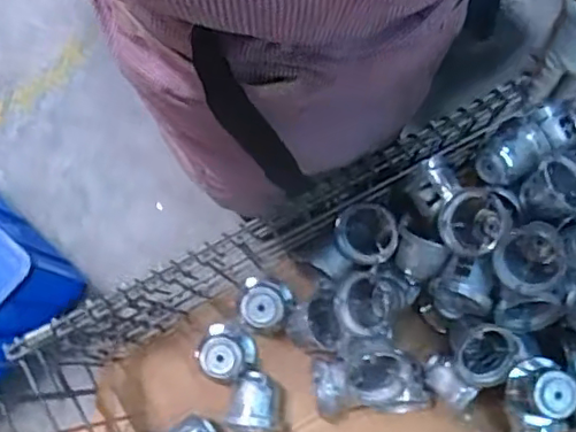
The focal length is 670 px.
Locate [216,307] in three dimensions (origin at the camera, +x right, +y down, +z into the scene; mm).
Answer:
(-112, 145, 1067)

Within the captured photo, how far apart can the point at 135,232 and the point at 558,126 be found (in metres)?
0.805

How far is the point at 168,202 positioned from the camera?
1.345 metres

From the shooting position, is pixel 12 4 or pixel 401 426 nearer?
pixel 401 426

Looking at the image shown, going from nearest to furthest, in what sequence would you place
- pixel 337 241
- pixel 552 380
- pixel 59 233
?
pixel 552 380 < pixel 337 241 < pixel 59 233

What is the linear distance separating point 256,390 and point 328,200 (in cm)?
31.1

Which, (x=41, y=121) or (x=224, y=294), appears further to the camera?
(x=41, y=121)

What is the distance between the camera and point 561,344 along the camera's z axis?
37.71 inches

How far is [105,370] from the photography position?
1034 millimetres

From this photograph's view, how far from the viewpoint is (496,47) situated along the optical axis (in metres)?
1.317

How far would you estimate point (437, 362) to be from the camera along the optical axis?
38.54 inches

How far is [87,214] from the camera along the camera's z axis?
1.346m

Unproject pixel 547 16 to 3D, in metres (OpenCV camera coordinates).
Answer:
(0.485, -0.371, 1.244)

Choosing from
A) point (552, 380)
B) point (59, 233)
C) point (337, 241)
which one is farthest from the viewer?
point (59, 233)

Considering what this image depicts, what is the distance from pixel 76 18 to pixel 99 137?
26.0 cm

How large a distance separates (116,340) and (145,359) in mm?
58

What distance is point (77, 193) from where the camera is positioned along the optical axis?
4.448ft

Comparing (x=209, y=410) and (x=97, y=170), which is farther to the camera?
(x=97, y=170)

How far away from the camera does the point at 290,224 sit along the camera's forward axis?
0.918 meters

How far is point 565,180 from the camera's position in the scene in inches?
36.06

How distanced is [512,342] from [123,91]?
0.900 metres

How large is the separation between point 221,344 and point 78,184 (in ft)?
1.764

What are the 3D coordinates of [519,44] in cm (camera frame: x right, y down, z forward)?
(44.4, -32.9, 128.3)
